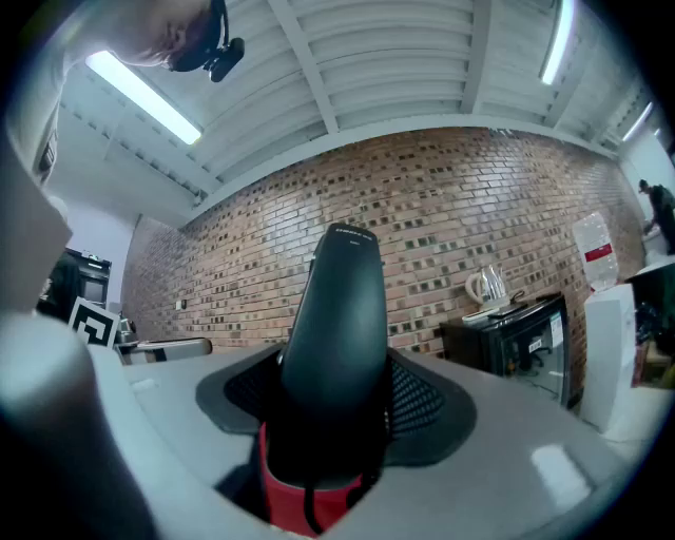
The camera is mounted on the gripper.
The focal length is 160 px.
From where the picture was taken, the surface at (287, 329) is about 89 cm away.
